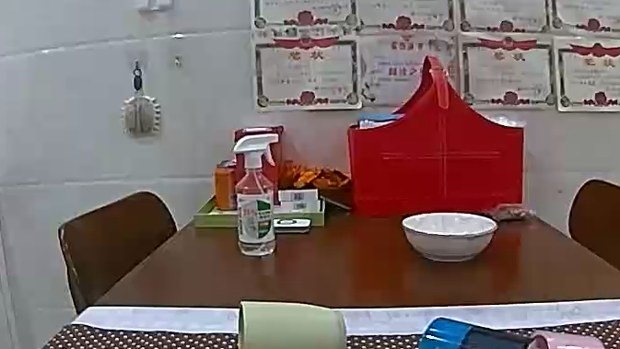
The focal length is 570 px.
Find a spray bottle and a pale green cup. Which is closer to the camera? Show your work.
Spray bottle: pixel (255, 204), depth ≈ 101.9 cm
Pale green cup: pixel (290, 339), depth ≈ 55.8 cm
Comparison: 55.8 < 101.9
Closer to the camera: pale green cup
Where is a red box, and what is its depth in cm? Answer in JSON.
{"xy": [435, 155], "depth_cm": 127.6}
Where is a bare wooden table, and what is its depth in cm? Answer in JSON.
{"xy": [363, 261], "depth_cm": 97.3}
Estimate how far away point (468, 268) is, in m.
0.911
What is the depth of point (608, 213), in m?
1.144
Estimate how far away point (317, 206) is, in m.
1.334
